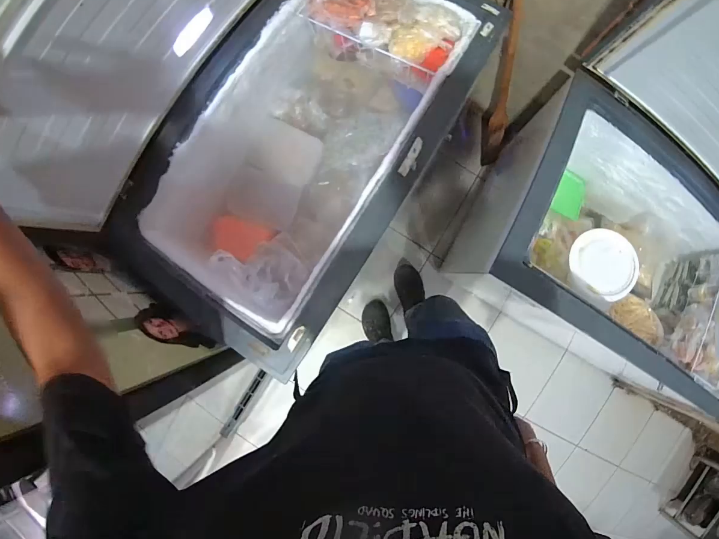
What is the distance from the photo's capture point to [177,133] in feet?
2.557

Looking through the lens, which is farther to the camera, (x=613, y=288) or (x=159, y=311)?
(x=613, y=288)

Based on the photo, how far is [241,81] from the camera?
32.50 inches

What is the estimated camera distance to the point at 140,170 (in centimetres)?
77.0

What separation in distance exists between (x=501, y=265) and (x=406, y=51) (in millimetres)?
558

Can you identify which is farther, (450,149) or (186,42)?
(450,149)

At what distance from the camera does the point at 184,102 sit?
75.0 centimetres

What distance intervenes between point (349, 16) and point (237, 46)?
297 millimetres

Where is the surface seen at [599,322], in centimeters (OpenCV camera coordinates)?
(56.2, 13.6, 73.1)

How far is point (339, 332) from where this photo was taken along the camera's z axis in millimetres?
1390

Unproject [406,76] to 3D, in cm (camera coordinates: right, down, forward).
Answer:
(12.7, -50.8, 88.0)

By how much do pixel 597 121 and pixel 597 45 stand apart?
0.696 feet

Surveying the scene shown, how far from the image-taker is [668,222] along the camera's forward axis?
0.939 m

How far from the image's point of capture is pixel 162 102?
690mm

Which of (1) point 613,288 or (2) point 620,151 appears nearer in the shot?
(2) point 620,151

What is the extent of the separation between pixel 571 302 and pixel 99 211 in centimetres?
110.7

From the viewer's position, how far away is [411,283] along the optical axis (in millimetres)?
1455

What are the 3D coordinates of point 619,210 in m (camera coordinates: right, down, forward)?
(0.953, -0.194, 1.100)

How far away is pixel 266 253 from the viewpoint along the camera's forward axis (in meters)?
1.054

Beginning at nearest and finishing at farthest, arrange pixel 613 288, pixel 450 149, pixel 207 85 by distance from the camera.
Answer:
1. pixel 207 85
2. pixel 613 288
3. pixel 450 149

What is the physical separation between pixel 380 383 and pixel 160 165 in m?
0.709

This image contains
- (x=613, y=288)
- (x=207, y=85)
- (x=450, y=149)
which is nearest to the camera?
(x=207, y=85)

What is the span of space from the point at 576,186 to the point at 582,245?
0.661 feet
